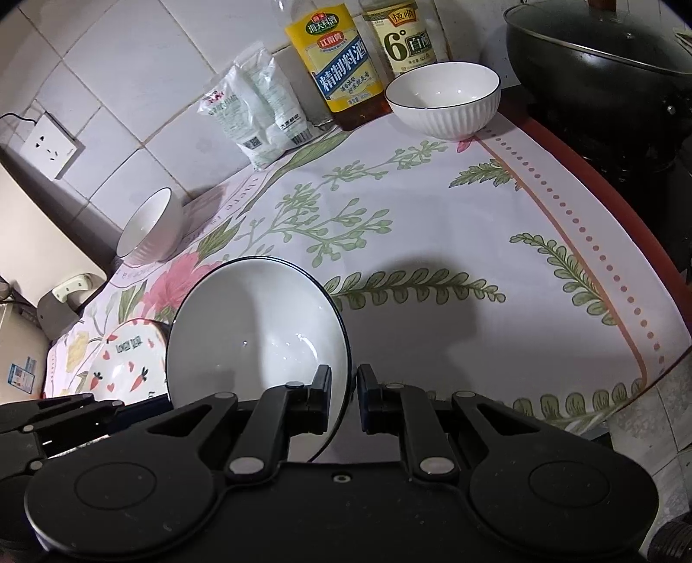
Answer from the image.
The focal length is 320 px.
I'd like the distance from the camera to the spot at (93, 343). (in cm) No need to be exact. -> 41 cm.
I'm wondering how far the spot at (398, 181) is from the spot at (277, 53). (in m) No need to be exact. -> Close to 0.24 m.
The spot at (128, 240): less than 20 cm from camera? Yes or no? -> No.
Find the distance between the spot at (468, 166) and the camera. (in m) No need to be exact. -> Estimated at 0.26 m.
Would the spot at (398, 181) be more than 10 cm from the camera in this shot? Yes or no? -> Yes.
